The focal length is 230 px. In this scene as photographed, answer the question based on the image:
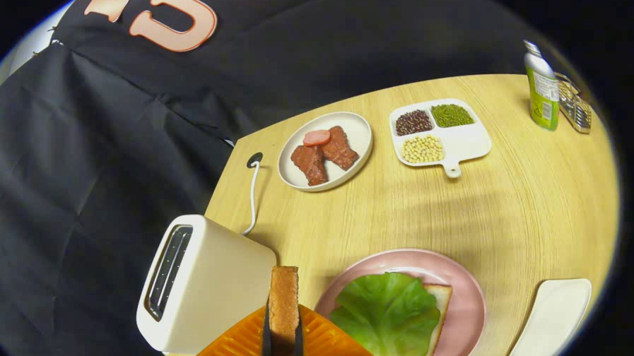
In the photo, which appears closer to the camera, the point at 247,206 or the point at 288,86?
the point at 247,206

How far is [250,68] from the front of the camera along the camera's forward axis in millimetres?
669

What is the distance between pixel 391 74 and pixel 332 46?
0.182 metres

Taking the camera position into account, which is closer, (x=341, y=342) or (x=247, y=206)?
(x=341, y=342)

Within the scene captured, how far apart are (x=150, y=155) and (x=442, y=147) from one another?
100.8cm

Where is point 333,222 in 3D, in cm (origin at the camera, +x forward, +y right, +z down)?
(36.9, 2.7, 8.1)

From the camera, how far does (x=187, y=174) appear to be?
3.000 feet

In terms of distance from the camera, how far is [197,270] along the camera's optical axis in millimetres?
220

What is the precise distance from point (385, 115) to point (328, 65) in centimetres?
28.4

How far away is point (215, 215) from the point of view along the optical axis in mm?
573

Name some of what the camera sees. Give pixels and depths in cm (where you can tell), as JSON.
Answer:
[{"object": "pink plate", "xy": [465, 297], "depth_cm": 18.5}, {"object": "wooden table", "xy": [531, 197]}, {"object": "metal grater", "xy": [576, 108]}, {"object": "empty white tray", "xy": [548, 325]}, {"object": "cream toaster", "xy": [203, 286], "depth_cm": 22.0}, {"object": "green lettuce leaf", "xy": [387, 314], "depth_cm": 20.5}]

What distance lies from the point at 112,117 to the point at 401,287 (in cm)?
111.8

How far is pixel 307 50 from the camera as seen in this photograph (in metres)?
0.573

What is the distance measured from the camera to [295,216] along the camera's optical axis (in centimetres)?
41.9

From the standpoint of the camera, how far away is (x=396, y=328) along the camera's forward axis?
0.617ft

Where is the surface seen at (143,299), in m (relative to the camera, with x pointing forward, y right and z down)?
(0.219, -0.248, 0.193)

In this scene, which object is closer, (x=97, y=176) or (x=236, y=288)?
(x=236, y=288)

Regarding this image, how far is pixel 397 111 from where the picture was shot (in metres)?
0.432
